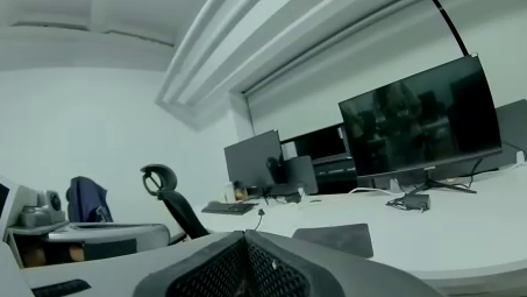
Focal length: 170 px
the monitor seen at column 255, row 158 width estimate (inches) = 13
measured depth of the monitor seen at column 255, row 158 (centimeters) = 122
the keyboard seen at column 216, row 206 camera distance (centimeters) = 121
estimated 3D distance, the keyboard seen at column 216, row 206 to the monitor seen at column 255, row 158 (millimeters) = 440
